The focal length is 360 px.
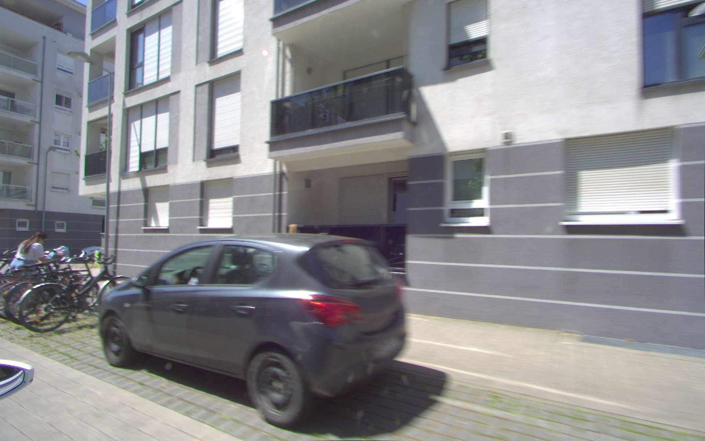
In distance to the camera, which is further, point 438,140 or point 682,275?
point 438,140

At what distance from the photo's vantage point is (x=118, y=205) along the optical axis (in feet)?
42.8

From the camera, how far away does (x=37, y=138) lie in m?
25.3

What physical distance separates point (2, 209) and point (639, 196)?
33309 mm

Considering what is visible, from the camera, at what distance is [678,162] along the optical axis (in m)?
5.18

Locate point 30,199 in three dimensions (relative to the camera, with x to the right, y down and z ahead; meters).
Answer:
(-22.35, -1.85, 25.00)

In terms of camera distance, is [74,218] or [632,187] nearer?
[632,187]

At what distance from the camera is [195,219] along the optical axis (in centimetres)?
1068

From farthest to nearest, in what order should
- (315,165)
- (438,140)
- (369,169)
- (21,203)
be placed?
(21,203), (369,169), (315,165), (438,140)

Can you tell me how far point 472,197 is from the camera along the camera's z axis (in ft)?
22.4

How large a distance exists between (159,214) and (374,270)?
10451 mm

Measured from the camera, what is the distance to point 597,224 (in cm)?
550

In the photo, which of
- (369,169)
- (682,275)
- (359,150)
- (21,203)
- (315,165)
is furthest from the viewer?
(21,203)

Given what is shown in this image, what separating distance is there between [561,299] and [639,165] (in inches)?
88.8

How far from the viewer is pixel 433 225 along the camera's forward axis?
271 inches

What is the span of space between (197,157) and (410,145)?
22.4 feet

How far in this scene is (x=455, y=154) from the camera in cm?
690

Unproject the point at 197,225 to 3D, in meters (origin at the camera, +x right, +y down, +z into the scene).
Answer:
(-4.58, -0.06, 10.63)

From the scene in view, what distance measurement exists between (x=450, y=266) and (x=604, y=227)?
2.44 m

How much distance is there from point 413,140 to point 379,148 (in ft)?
2.39

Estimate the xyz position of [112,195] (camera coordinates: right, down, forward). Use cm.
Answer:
(-888, -112, 1329)

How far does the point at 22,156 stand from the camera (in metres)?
24.7

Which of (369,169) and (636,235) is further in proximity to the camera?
(369,169)
